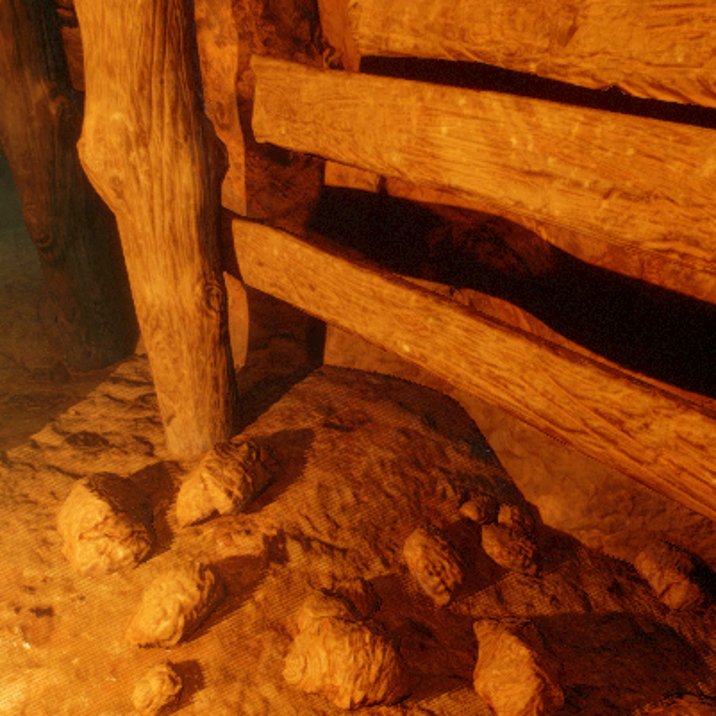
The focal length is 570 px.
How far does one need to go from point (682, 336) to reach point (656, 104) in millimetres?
683

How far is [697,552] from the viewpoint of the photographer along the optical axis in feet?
6.73

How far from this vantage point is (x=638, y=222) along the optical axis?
3.89 ft

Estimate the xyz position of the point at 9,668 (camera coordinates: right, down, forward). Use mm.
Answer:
(-1080, 977, 1779)

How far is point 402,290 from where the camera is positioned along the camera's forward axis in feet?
5.69

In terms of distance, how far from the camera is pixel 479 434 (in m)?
2.72

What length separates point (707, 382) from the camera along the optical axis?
1782 millimetres

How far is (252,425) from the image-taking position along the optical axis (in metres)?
2.70

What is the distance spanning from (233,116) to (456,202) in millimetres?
1201

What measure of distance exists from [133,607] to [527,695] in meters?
1.33

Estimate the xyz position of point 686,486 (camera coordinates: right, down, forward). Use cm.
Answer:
(77, 30, 125)

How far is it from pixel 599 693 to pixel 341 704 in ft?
2.71

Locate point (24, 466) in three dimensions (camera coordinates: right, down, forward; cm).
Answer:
(-144, 49, 257)

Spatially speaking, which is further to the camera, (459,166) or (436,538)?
(436,538)

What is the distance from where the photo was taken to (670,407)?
4.04ft

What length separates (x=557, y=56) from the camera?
1.22m

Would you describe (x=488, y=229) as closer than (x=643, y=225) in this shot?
No

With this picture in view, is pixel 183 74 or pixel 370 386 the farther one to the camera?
pixel 370 386

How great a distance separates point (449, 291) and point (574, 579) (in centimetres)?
132

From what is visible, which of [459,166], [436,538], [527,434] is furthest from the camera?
[527,434]

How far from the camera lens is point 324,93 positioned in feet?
5.70

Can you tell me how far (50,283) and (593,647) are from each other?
9.88 ft

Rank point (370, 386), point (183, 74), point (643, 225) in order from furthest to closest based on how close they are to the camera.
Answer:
1. point (370, 386)
2. point (183, 74)
3. point (643, 225)
